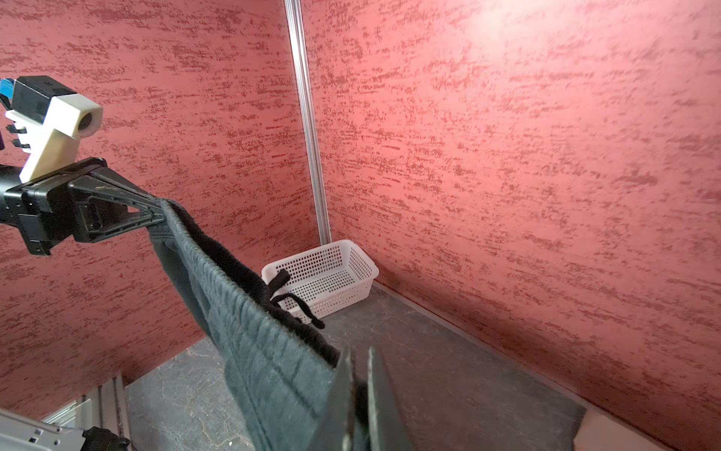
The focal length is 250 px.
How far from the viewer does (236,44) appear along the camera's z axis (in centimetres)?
70.7

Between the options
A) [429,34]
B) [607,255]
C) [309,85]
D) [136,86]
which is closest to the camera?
[607,255]

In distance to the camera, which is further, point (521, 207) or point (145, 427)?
point (145, 427)

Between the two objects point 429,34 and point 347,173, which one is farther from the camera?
point 347,173

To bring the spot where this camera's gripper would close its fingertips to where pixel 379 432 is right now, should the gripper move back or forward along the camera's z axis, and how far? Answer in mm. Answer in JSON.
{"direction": "back", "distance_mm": 36}

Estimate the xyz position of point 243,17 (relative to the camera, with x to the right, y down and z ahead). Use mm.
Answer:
(-315, -526, 703)

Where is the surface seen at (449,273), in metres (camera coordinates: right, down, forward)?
(0.260, 0.142, 0.710)

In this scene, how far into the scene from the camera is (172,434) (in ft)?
1.826

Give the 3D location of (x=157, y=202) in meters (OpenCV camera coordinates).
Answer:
(-0.222, -0.017, 0.281)

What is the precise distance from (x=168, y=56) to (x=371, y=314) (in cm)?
84.9

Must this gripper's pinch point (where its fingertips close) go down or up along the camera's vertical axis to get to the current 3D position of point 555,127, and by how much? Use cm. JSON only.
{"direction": "up", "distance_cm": 19.9}

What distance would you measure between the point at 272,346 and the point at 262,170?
808 millimetres

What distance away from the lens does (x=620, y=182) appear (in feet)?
1.326

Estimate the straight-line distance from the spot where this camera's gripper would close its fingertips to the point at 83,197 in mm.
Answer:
322

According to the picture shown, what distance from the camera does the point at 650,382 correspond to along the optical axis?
46.9cm

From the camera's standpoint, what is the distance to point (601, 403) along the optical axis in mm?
541

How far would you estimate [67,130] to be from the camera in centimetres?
22.6

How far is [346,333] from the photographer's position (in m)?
0.753

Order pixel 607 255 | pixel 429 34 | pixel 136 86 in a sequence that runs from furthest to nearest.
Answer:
pixel 136 86 > pixel 429 34 > pixel 607 255

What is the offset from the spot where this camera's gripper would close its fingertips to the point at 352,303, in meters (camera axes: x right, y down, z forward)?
(-0.014, 0.213, 0.751)

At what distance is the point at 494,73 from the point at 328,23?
1.601ft

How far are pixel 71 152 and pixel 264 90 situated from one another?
61.7 centimetres

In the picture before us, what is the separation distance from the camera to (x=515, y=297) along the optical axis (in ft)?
1.957

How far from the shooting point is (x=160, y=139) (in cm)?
63.6

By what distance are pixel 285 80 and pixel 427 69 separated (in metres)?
0.490

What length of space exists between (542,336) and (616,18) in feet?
1.874

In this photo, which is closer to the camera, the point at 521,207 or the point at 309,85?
the point at 521,207
